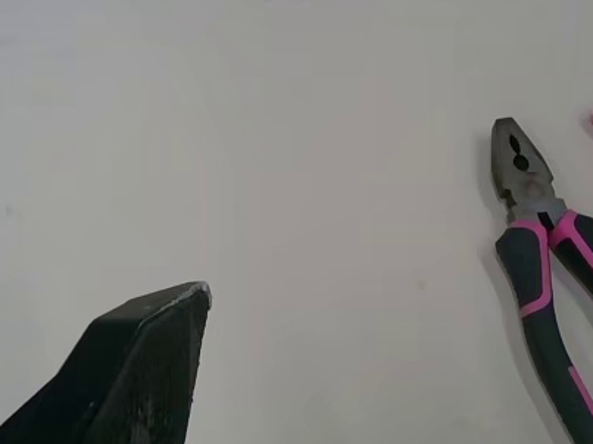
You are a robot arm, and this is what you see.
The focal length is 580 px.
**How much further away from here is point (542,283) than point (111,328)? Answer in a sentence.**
The front-to-back separation from point (111,328) back to point (542,283) is 158 mm.

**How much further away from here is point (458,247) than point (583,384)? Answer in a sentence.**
The front-to-back separation from point (583,384) back to point (458,247) is 56 mm.

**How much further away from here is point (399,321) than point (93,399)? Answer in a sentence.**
The front-to-back separation from point (93,399) back to point (399,321) is 191 mm.

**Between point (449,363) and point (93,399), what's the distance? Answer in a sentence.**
Measured point to point, point (449,363) and point (93,399) are 204 mm apart.

